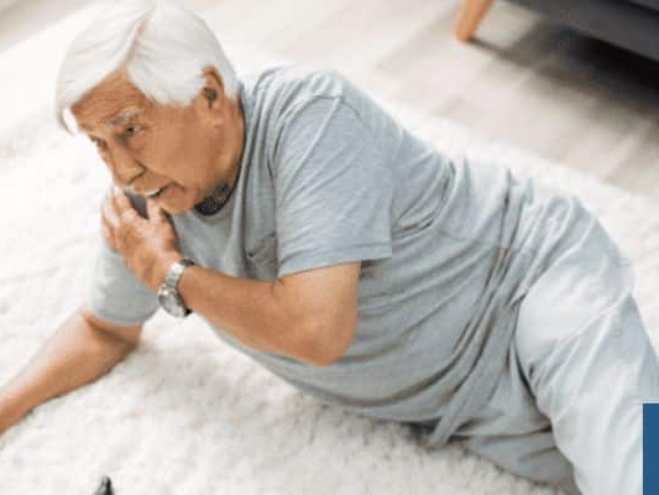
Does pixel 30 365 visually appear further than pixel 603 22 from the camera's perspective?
No

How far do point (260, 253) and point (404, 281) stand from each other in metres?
0.18

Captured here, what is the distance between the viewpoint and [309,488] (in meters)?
1.36

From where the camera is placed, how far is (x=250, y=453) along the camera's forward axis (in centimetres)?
140

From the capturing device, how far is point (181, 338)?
156 centimetres

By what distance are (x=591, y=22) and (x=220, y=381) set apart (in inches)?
46.9

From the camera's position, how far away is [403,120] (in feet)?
6.74

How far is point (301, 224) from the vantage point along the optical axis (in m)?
1.01

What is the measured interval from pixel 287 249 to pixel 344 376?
0.32 meters

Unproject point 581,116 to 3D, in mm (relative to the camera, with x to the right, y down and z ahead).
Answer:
(558, -289, 2160)

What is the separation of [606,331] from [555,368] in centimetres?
7

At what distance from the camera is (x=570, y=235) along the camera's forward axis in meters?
1.24

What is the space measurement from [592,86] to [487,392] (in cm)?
121

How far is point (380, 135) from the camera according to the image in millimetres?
1082

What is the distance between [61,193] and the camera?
1821mm

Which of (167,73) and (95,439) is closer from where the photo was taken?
(167,73)

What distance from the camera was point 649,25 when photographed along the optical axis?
6.69 feet

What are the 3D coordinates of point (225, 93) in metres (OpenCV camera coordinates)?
(-0.11, -0.16, 1.01)

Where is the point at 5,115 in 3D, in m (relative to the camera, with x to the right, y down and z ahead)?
(-0.68, -0.28, 2.02)

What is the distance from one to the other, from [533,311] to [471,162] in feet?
0.71

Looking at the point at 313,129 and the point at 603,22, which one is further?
the point at 603,22

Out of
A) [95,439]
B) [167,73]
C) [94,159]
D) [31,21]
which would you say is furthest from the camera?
[31,21]

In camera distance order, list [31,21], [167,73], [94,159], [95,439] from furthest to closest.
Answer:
[31,21], [94,159], [95,439], [167,73]
